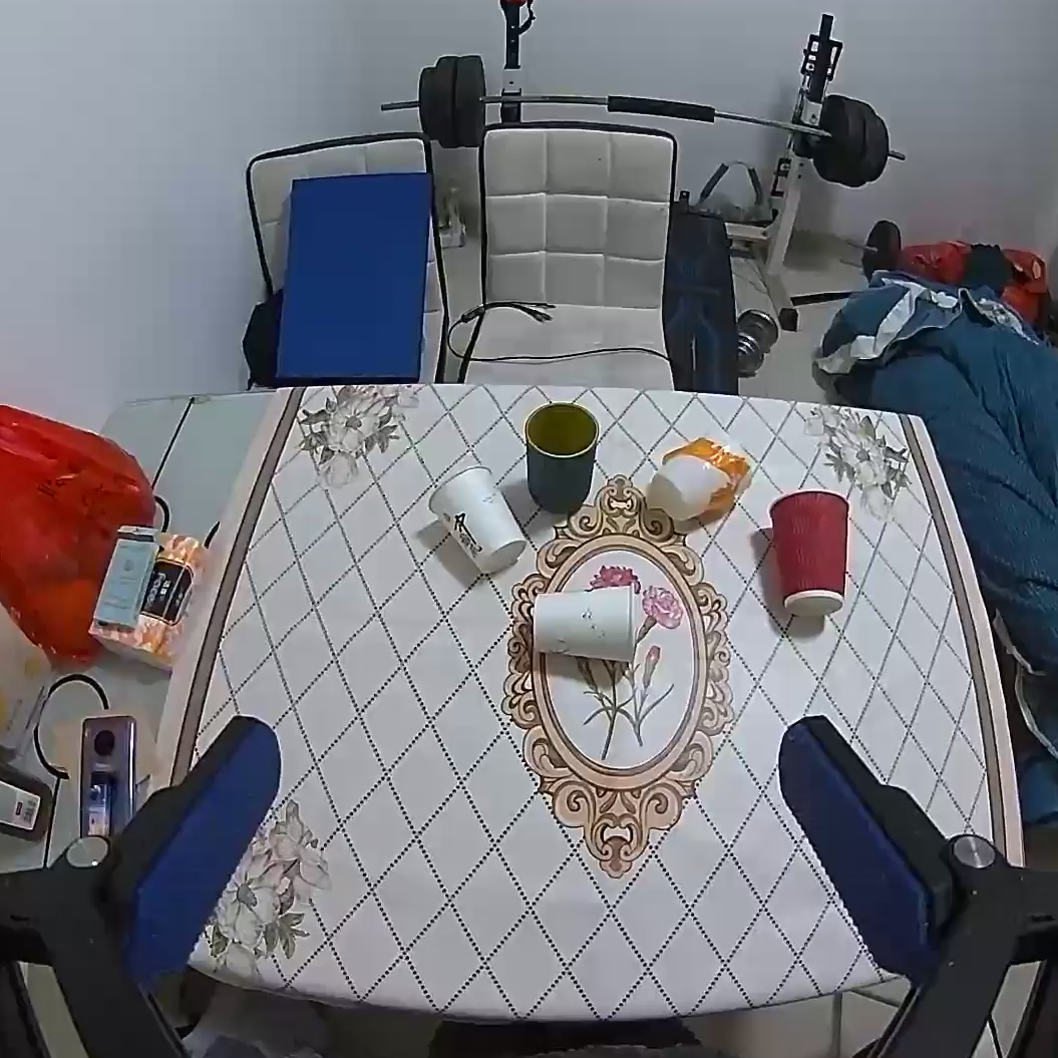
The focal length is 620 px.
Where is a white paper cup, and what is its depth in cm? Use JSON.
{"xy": [468, 499], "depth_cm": 59.3}
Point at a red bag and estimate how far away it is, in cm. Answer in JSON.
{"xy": [33, 499], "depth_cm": 48.8}
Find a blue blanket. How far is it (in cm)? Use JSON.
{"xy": [1003, 377], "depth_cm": 126.6}
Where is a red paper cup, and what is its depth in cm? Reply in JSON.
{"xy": [808, 522], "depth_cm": 56.5}
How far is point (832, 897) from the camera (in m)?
0.436
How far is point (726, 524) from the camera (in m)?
0.649
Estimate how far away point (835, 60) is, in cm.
133.5
